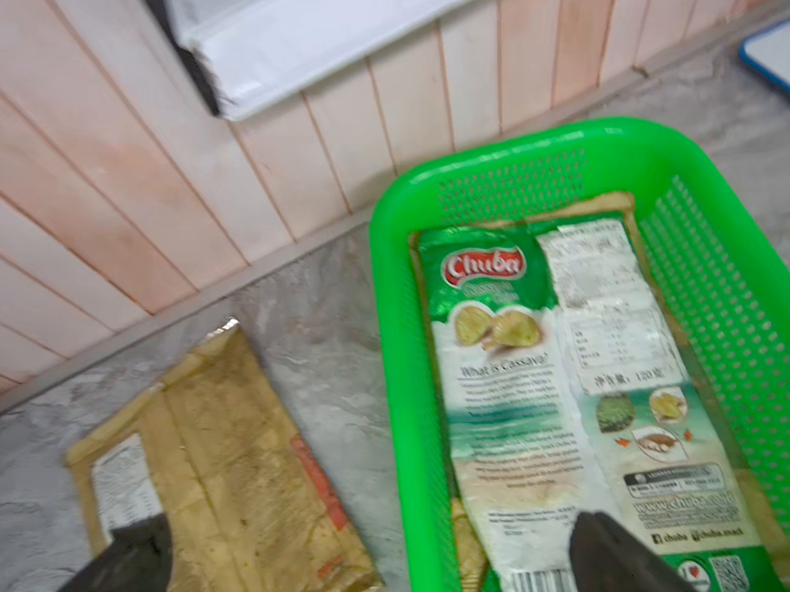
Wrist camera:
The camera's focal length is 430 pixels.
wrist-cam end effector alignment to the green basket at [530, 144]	Right 134 millimeters, up 26 millimeters.
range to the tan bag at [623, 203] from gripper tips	375 millimeters.
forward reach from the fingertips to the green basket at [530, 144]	311 millimeters.
